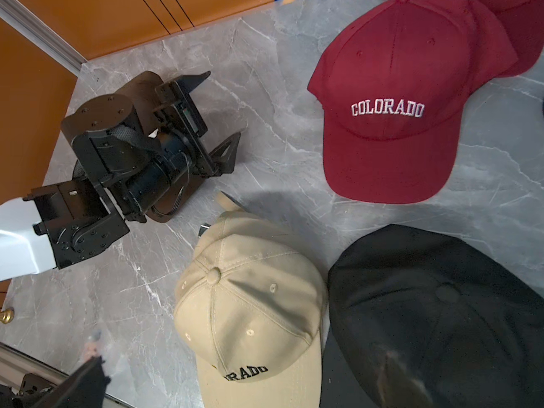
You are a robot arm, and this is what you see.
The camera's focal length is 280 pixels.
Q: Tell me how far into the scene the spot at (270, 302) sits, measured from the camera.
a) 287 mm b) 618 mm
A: a
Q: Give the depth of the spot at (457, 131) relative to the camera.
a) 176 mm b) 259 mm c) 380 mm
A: c
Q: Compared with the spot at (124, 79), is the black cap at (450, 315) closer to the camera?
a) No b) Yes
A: b
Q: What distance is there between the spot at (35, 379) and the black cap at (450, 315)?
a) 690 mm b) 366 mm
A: a
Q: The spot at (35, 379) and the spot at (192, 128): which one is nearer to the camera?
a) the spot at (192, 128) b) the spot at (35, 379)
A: a
